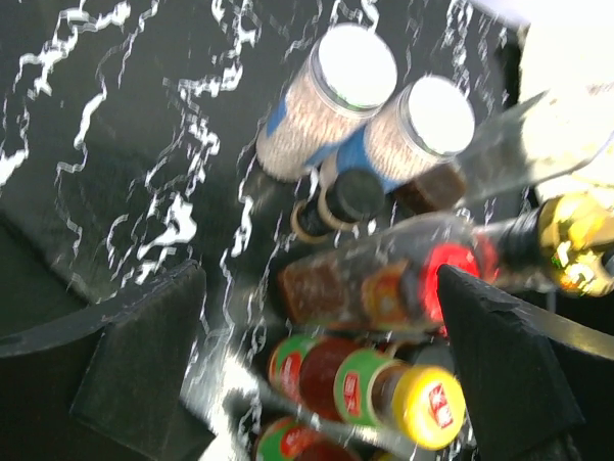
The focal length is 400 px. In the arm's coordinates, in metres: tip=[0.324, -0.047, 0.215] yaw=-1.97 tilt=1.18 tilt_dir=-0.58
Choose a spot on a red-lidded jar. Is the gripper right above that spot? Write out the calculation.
Red-lidded jar: pixel (375, 282)
Going straight down, the gripper lands at: (222, 303)
Error right in the image ≈ 0.046 m
Error up in the image ≈ 0.003 m
Image right, in the arm's axes = (cos(yaw), sin(yaw)) = (cos(-1.97), sin(-1.97)) = (-0.389, -0.921)
Image up, in the arm's axes = (-sin(yaw), cos(yaw)) = (0.921, -0.389)
Move = error right × image right + error up × image up = 0.046 × (-0.389, -0.921) + 0.003 × (0.921, -0.389) = (-0.015, -0.044) m
Target = tip + move = (0.324, -0.047) + (-0.015, -0.044) = (0.309, -0.091) m
Distance to move = √((-0.015)² + (-0.044)²) = 0.046 m
Lined up (within 0.02 m)? 0.046 ≥ 0.02, so no
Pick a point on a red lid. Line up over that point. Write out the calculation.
Red lid: pixel (451, 254)
Going straight down, the gripper lands at: (222, 303)
Error right in the image ≈ 0.057 m
Error up in the image ≈ 0.011 m
Image right, in the arm's axes = (cos(yaw), sin(yaw)) = (cos(-1.97), sin(-1.97)) = (-0.389, -0.921)
Image up, in the arm's axes = (-sin(yaw), cos(yaw)) = (0.921, -0.389)
Move = error right × image right + error up × image up = 0.057 × (-0.389, -0.921) + 0.011 × (0.921, -0.389) = (-0.012, -0.057) m
Target = tip + move = (0.324, -0.047) + (-0.012, -0.057) = (0.312, -0.104) m
Distance to move = √((-0.012)² + (-0.057)²) = 0.058 m
Lined up to begin with (within 0.02 m)? 0.058 ≥ 0.02, so no
